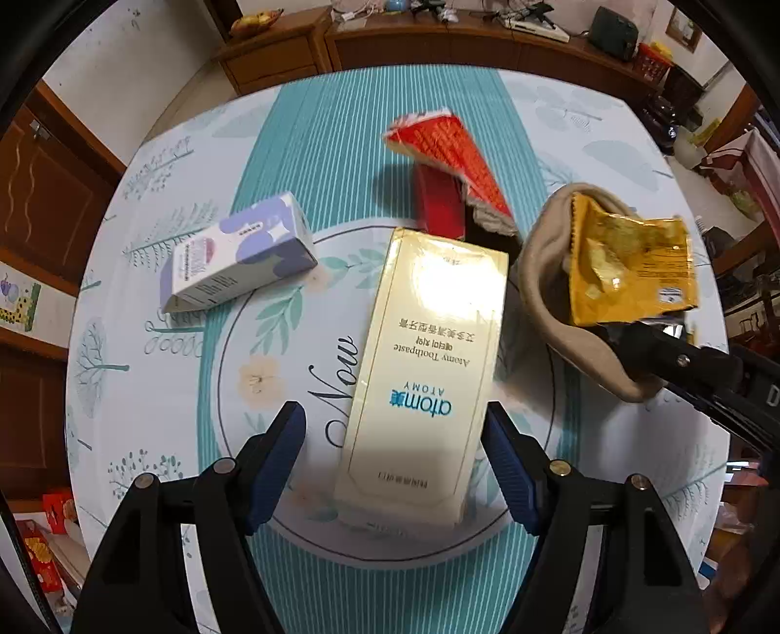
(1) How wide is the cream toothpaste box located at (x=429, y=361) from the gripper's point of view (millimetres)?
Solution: 49
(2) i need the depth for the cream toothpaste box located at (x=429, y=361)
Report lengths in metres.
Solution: 0.107
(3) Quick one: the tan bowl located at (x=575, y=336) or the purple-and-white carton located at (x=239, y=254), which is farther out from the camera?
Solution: purple-and-white carton
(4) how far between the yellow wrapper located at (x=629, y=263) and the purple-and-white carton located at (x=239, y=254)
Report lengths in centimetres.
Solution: 18.7
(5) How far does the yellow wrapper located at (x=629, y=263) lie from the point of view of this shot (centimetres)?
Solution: 10.0
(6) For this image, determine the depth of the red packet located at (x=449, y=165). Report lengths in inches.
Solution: 4.9
